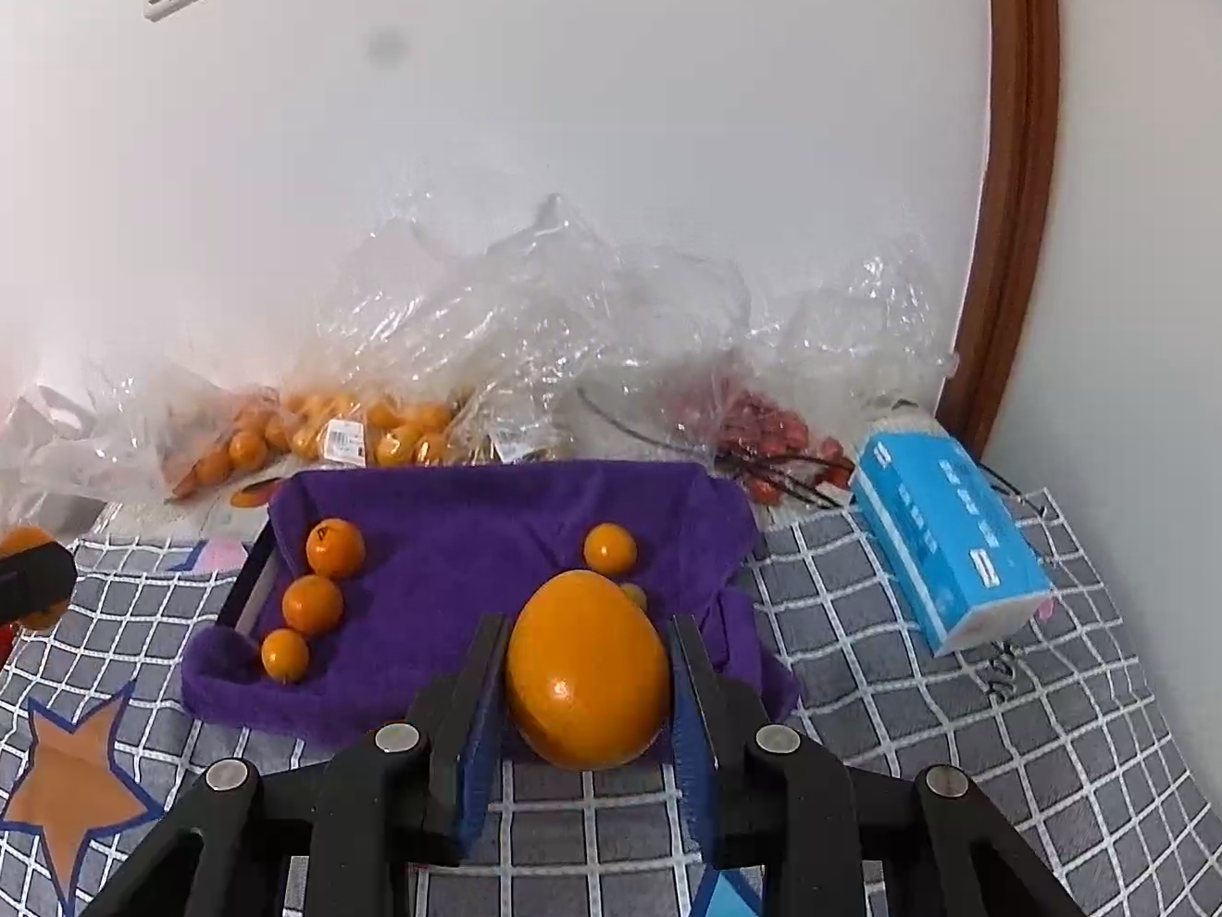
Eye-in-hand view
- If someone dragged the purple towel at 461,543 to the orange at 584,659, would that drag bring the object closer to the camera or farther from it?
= closer
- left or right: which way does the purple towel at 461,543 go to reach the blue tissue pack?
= right
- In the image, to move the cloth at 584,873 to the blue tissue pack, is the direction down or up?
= up
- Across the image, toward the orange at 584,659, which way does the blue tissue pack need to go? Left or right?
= left
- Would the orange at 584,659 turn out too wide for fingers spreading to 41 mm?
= No.
